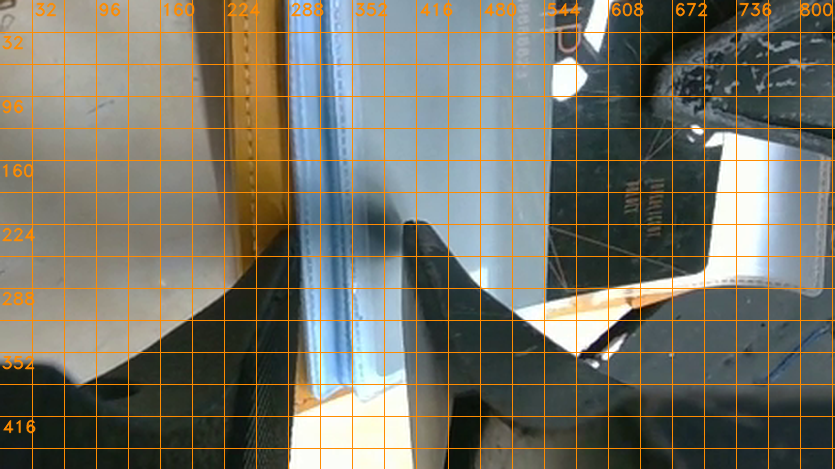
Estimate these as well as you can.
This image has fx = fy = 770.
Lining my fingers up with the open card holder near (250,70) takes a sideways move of 1.8 centimeters to the left.
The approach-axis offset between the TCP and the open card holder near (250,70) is 1.5 centimeters.
